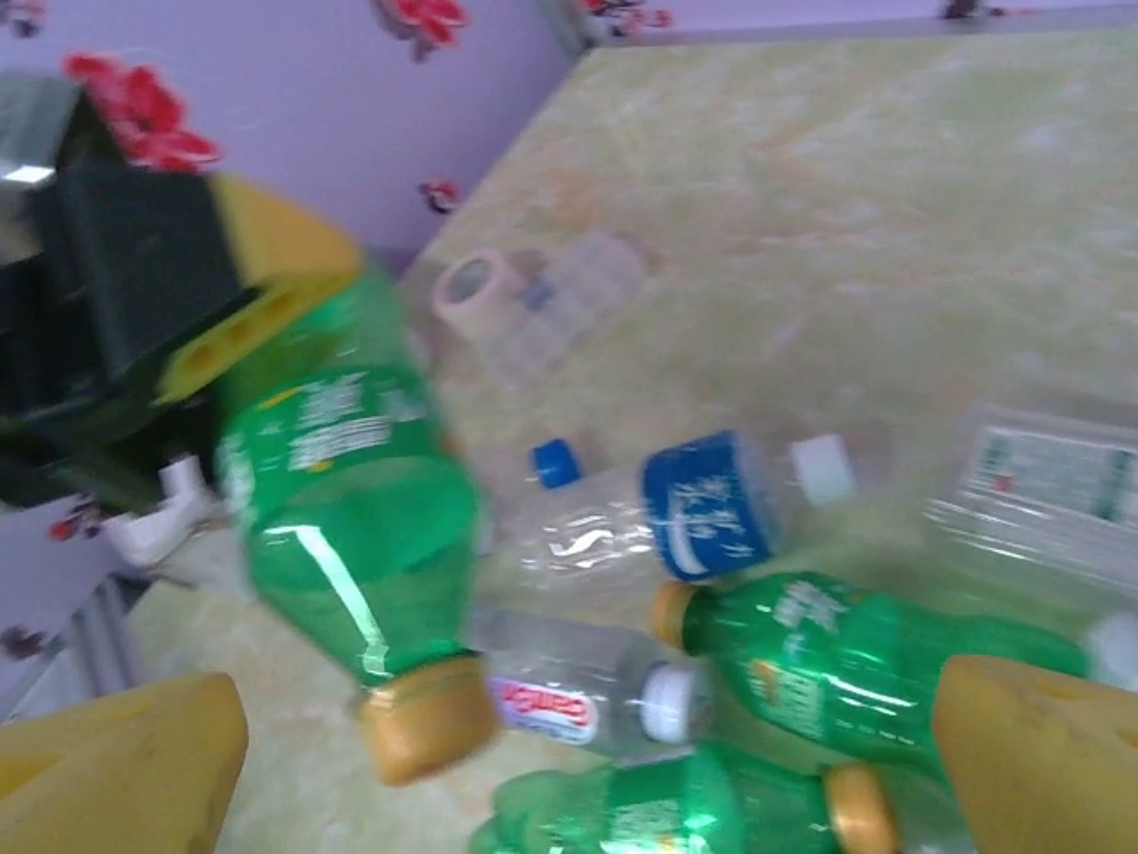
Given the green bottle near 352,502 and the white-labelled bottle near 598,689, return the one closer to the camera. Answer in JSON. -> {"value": "green bottle"}
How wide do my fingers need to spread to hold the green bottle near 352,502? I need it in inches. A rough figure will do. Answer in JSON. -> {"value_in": 2}
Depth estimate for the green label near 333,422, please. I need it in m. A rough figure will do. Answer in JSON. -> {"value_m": 0.17}
